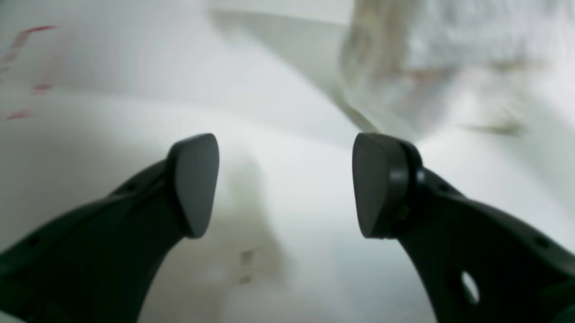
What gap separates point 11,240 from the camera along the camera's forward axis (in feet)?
0.60

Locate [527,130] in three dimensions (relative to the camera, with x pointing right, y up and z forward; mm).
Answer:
(257, 37, 263)

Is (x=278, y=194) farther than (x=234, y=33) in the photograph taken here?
No

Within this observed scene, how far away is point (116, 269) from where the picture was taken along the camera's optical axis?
0.06 meters

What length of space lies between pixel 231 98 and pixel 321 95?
0.10 meters

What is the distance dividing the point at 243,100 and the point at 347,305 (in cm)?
21.2

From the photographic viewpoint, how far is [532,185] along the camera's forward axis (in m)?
0.23

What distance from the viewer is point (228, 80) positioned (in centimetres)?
27.5

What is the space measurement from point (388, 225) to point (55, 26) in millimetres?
452

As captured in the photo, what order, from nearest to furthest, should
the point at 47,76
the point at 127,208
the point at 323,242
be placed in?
the point at 127,208, the point at 323,242, the point at 47,76

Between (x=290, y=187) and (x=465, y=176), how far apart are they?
166 millimetres

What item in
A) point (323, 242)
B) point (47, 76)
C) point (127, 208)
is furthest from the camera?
point (47, 76)

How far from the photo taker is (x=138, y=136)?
23.5cm

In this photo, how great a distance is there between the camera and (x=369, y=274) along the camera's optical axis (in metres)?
0.19

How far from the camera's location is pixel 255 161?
228mm

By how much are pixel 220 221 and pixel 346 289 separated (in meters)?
0.11

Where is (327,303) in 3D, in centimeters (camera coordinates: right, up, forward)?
(2.5, -10.1, 17.6)

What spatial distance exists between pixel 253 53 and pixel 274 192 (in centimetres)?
18.3

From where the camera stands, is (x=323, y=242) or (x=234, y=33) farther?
(x=234, y=33)

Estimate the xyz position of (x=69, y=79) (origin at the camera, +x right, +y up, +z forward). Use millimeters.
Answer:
(-247, 95, 267)

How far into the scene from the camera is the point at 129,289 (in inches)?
2.60

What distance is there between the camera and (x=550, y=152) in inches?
9.93

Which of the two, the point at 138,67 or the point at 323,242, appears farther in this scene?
the point at 138,67
